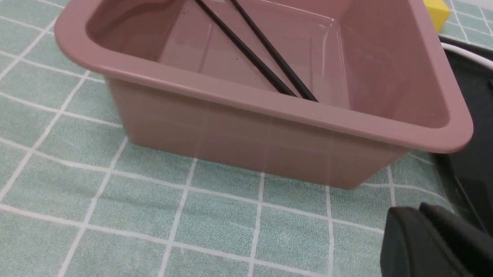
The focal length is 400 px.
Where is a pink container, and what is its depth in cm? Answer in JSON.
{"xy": [258, 117], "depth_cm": 21.0}
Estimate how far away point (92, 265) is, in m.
0.208
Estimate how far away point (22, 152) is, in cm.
24.4
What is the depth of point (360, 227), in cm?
26.8
